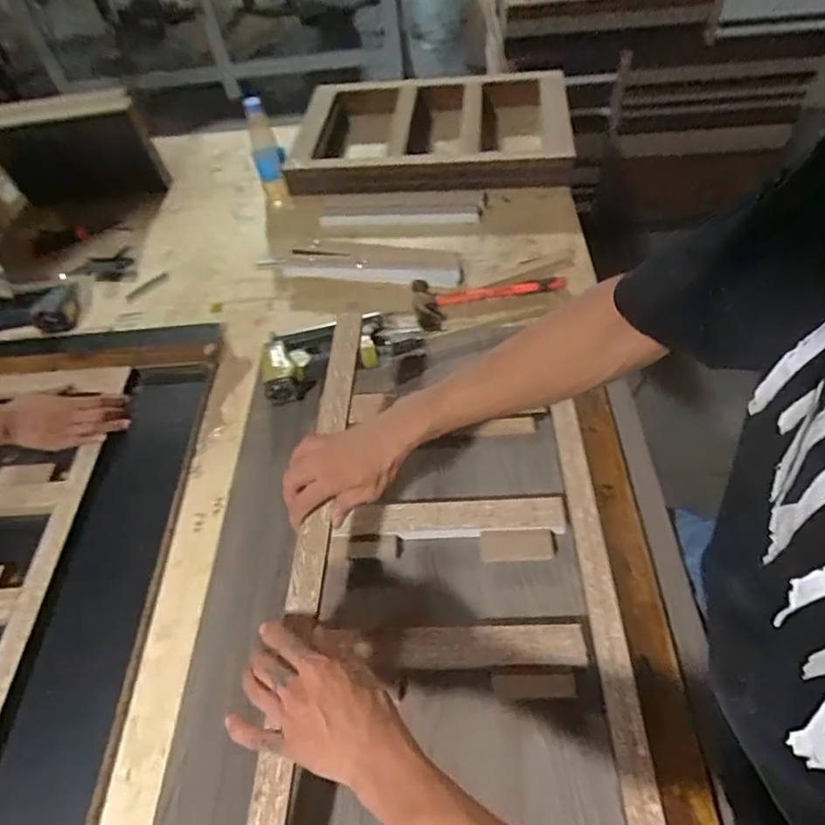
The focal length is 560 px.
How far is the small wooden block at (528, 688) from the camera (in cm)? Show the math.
Opposite edges: (492, 687), (575, 682)
Real size ≈ 8.4 cm
Size in the image = √((575 − 492)² + (687 − 682)²) = 83 px
Depth = focal length × real size ÷ size in the image = 560 × 8.4 ÷ 83 = 56.7 cm
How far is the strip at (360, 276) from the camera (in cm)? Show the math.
Opposite edges: (281, 271), (461, 279)
Real size ≈ 31.7 cm
Size in the image = √((461 − 281)² + (279 − 271)²) = 180 px
Depth = focal length × real size ÷ size in the image = 560 × 31.7 ÷ 180 = 98.6 cm
